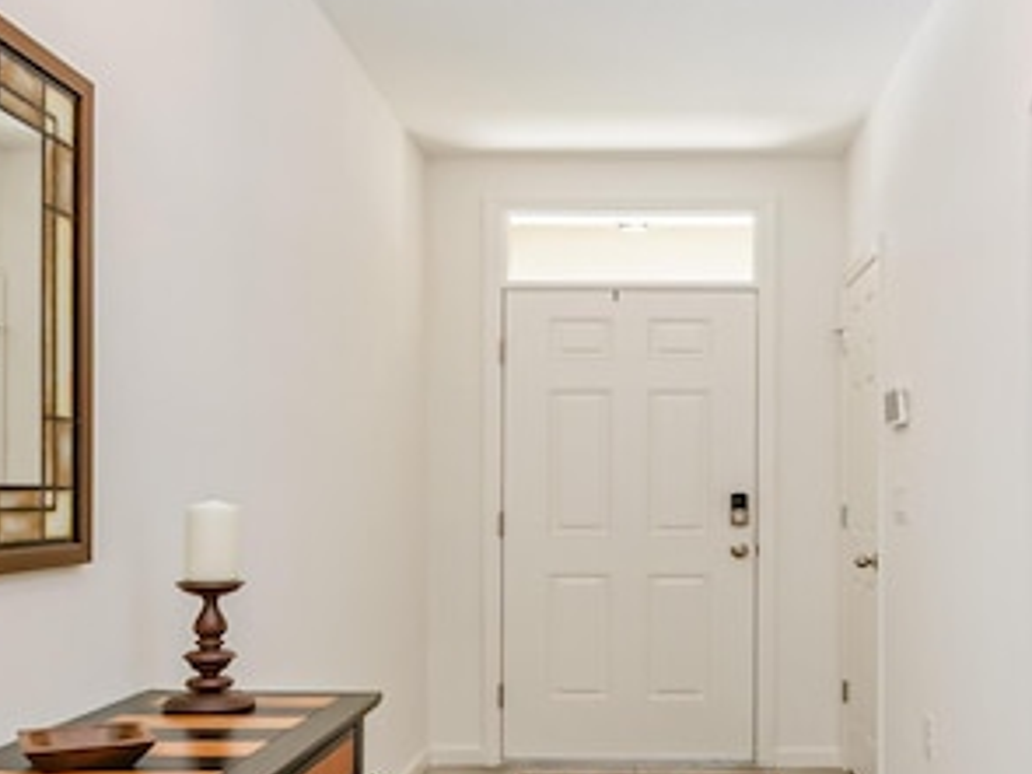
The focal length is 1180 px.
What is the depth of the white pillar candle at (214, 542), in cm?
197.5
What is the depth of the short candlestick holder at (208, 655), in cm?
193.5
